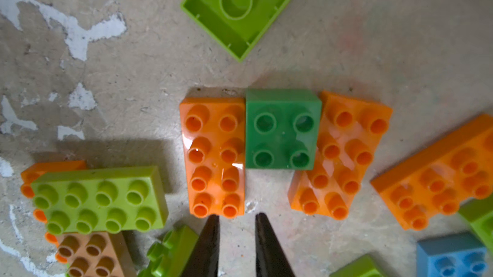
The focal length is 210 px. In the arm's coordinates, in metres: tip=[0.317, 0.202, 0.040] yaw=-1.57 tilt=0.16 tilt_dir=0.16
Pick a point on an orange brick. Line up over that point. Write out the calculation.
Orange brick: pixel (214, 156)
Spot straight below the gripper: (237, 198)
Gap right in the picture ≈ -0.012 m
Gap up in the picture ≈ 0.023 m
Picture right, in the arm's axes = (cos(yaw), sin(yaw)) = (cos(-1.57), sin(-1.57)) = (0.001, -1.000)
Picture up, in the arm's axes = (-sin(yaw), cos(yaw)) = (1.000, 0.001)
Move = gap right · picture right + gap up · picture up = -0.012 · (0.001, -1.000) + 0.023 · (1.000, 0.001) = (0.023, 0.012) m
Target = tip + move = (0.317, 0.202) + (0.023, 0.012) = (0.340, 0.214) m
Length of the move = √(0.023² + 0.012²) = 0.026 m
Lined up before the move (within 0.02 m)? 0.026 ≥ 0.02, so no
